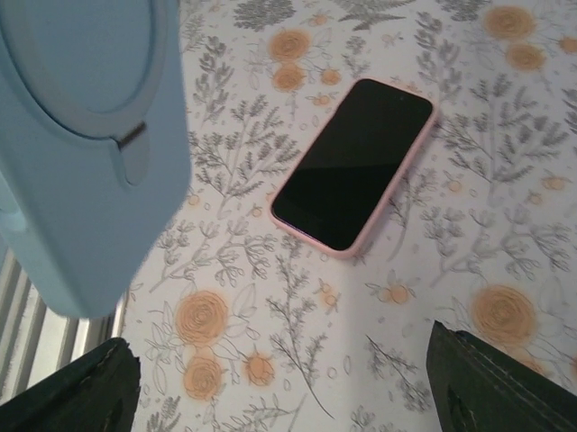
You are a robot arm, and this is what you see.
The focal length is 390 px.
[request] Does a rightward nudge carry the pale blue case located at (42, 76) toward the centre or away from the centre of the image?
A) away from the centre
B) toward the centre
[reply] B) toward the centre
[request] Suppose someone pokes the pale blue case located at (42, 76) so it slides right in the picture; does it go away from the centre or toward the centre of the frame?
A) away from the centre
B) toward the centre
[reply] B) toward the centre
